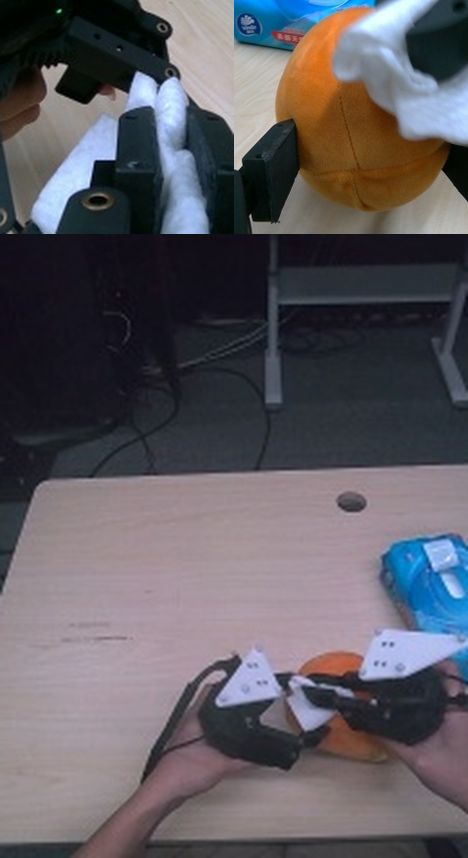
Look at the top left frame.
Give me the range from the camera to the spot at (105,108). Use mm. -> It's roughly 293 millimetres from the lens.
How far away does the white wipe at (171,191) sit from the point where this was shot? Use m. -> Maybe 0.087 metres.
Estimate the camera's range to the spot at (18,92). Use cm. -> Its depth is about 17.6 centimetres.
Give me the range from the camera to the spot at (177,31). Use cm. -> It's about 35.0 centimetres away.
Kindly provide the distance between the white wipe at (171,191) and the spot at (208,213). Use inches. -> Roughly 0.4 inches in a straight line.
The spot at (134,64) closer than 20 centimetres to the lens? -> yep
